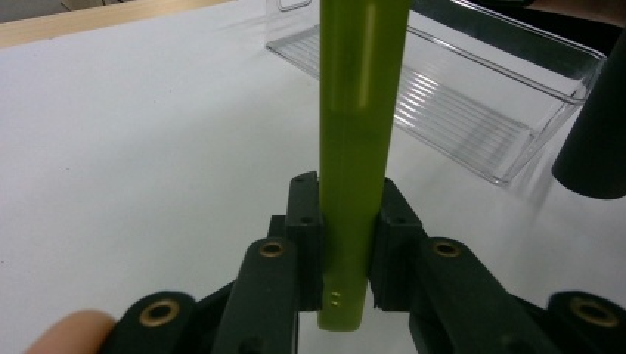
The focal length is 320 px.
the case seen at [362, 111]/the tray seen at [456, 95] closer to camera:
The case.
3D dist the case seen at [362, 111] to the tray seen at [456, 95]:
28.4 cm.
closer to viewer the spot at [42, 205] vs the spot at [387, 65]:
The spot at [387, 65].
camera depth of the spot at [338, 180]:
7.5 cm.
